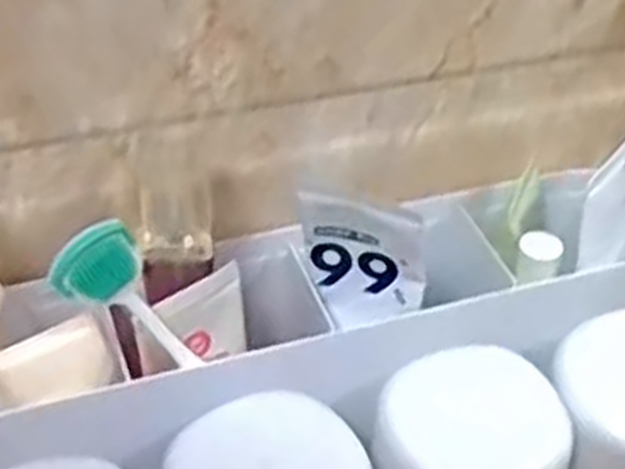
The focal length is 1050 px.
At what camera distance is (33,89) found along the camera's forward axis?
361 mm

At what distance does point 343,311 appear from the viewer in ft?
1.36

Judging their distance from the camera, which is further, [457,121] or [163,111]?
[457,121]

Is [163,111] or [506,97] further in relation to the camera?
[506,97]

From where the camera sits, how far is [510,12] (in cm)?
39.9

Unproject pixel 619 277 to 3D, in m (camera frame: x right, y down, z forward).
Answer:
(0.124, 0.017, 0.419)

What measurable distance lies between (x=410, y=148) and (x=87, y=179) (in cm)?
12.7

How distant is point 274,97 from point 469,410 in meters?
0.13

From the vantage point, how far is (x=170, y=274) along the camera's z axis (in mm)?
386

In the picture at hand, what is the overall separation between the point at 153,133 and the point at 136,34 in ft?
0.12

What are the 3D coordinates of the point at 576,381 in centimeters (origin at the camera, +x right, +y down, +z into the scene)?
(9.8, 5.4, 38.2)

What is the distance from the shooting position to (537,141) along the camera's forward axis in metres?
0.44

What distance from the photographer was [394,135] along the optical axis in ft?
1.38

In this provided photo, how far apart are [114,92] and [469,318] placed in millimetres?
153

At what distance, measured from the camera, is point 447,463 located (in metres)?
0.36

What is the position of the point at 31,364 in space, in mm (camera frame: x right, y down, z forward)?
(-93, 44, 354)

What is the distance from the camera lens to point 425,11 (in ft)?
1.27

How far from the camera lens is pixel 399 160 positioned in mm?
429

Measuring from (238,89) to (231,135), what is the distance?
0.02m

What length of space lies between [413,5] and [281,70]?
5.3cm
